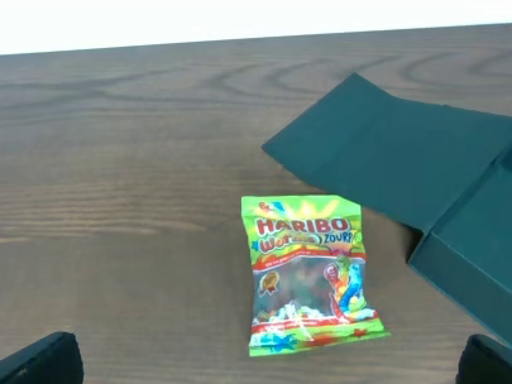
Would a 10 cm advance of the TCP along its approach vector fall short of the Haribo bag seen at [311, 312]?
Yes
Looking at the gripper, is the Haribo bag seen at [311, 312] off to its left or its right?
Right
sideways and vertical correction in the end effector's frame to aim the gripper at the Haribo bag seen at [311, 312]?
Right by 4.6 cm; down by 20.3 cm
